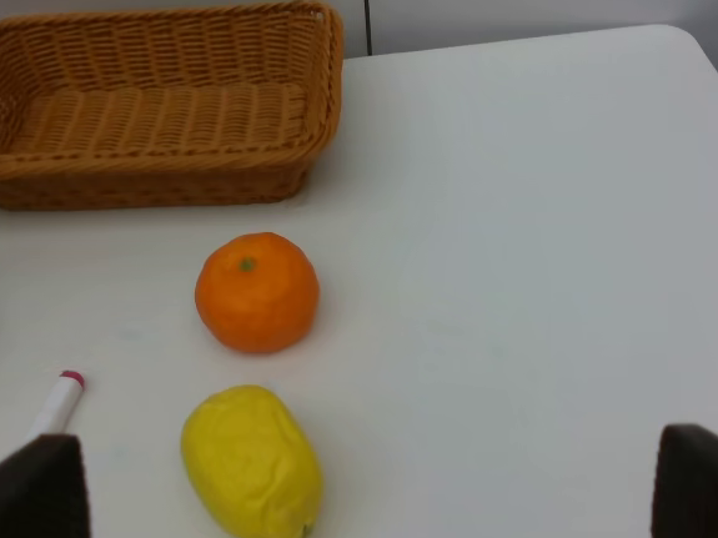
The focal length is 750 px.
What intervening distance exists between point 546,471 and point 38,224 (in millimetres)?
389

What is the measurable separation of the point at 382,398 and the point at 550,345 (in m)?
0.104

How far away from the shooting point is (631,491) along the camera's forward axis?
0.379 metres

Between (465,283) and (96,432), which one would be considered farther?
(465,283)

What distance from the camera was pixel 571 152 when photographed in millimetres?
561

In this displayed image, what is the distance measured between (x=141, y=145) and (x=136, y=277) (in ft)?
0.462

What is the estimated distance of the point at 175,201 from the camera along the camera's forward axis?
0.536m

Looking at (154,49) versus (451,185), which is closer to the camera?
(451,185)

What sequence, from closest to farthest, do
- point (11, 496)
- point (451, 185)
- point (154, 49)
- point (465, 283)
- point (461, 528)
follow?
point (11, 496) → point (461, 528) → point (465, 283) → point (451, 185) → point (154, 49)

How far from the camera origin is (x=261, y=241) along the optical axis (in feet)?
1.429

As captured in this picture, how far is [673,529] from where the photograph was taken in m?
0.114

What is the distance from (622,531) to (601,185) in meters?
0.254

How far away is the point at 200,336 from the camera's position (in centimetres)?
46.4

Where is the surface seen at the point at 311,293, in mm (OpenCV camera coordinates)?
(-28, 15, 437)

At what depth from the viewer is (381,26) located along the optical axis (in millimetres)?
672

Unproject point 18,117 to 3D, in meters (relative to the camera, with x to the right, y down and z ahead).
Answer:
(-0.280, -0.124, 0.620)

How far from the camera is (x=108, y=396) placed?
17.27 inches

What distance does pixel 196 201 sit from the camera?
0.537 meters

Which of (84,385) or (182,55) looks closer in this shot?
(84,385)

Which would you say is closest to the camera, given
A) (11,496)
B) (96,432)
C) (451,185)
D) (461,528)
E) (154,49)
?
(11,496)

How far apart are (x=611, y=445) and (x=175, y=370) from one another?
24.9 cm

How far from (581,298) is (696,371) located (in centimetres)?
7.6

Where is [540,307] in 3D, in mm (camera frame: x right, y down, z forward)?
(111, 24, 463)
